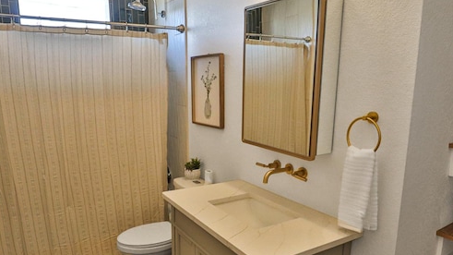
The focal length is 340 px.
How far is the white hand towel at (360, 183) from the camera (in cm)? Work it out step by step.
Opposite edges: (359, 148), (357, 232)
Physical span ≈ 32.4 cm
Span in pixels = √((359 − 357)² + (232 − 148)²) = 84 px
Distance = focal length × physical span ÷ span in pixels = 340 × 32.4 ÷ 84 = 131.1 cm
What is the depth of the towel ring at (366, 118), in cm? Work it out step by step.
Opposite edges: (374, 111), (374, 152)
Physical span ≈ 15.8 cm
Span in pixels = 152 − 111 = 41 px
Distance = focal length × physical span ÷ span in pixels = 340 × 15.8 ÷ 41 = 131.0 cm
